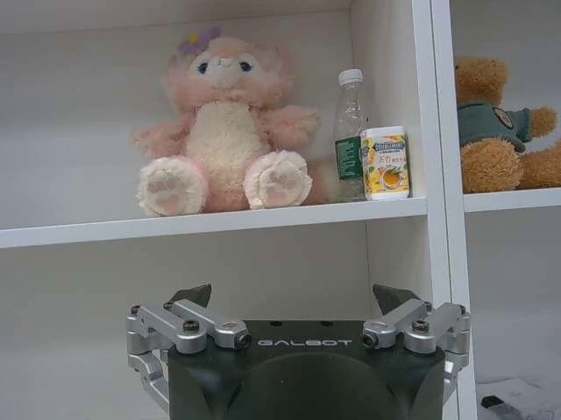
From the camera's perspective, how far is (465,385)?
1.138ft

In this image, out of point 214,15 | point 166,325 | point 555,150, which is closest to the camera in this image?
point 166,325

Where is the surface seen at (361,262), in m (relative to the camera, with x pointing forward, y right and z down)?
(0.582, 0.145, 0.085)

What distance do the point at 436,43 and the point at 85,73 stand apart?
1.757 ft

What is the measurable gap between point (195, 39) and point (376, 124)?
0.284 meters

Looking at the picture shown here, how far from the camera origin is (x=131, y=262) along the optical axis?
0.575 m

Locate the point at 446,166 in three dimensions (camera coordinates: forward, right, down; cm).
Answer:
(34.2, 17.1, -4.6)

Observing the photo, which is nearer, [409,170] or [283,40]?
[409,170]

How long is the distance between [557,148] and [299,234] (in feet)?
1.195

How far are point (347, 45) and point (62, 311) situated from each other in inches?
26.04

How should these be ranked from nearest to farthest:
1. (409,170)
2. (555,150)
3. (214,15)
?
(409,170) → (555,150) → (214,15)

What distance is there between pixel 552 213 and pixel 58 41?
0.888m

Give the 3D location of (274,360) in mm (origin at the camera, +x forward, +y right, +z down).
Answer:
(107, 0, 47)

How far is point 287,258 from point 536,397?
44.4cm

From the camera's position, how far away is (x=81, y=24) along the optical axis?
0.550 m

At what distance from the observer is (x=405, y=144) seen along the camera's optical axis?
0.381 metres

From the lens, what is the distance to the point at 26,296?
1.882ft

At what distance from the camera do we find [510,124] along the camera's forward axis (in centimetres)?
46.7

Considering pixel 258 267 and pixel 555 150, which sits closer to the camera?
pixel 555 150

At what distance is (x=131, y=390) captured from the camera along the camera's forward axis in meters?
0.579

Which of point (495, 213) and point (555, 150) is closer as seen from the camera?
point (555, 150)

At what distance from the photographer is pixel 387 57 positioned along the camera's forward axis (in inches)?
16.36

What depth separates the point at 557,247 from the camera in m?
0.584
